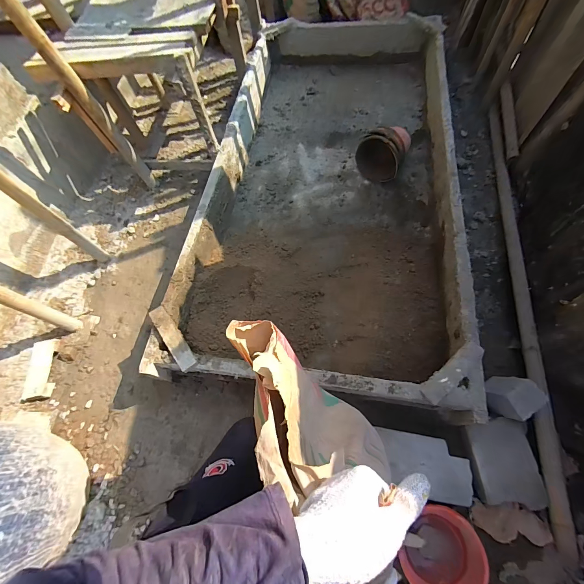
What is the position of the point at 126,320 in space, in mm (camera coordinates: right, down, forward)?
(-809, 137, 1441)

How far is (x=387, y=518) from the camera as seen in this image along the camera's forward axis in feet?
0.841

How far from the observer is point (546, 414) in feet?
3.370

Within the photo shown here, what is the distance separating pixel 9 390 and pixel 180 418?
80.6 cm

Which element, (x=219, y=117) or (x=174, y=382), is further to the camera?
(x=219, y=117)

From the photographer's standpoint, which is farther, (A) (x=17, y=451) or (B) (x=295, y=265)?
(B) (x=295, y=265)

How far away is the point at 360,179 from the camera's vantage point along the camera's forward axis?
1699 mm

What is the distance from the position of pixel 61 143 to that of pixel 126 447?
159.9 centimetres

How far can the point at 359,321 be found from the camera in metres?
1.258

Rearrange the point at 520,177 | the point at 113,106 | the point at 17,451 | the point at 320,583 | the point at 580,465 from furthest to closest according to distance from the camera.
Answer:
the point at 113,106 > the point at 520,177 > the point at 580,465 > the point at 17,451 > the point at 320,583

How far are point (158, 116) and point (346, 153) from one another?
1.348 m

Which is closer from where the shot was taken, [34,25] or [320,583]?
[320,583]

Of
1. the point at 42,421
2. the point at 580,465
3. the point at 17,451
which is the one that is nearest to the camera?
the point at 17,451

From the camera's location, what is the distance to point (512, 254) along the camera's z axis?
1.356 m

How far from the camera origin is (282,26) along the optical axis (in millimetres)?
2045

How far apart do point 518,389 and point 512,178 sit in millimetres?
1165

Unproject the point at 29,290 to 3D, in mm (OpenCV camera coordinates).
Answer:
(-1342, -9, 1514)

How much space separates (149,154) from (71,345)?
48.26 inches

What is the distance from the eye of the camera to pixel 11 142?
53.62 inches

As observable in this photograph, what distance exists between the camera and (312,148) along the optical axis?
6.047 ft

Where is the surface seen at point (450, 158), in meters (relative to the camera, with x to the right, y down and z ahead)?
(0.761, -0.643, 1.398)

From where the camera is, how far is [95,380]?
53.08 inches

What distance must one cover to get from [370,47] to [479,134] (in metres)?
1.032
